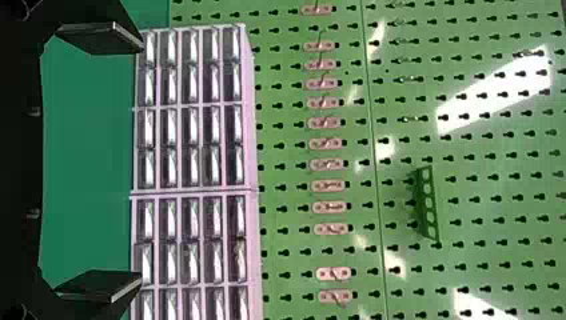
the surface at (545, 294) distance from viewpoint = 63.2 cm
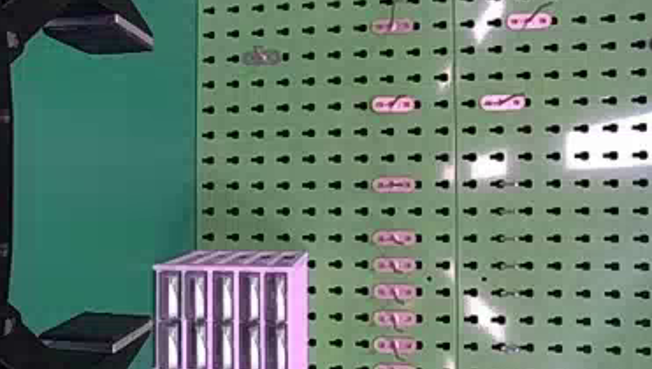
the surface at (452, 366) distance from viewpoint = 69.6 cm
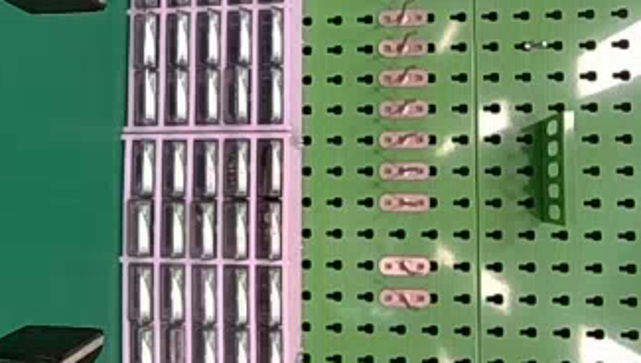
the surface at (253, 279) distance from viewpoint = 53.6 cm
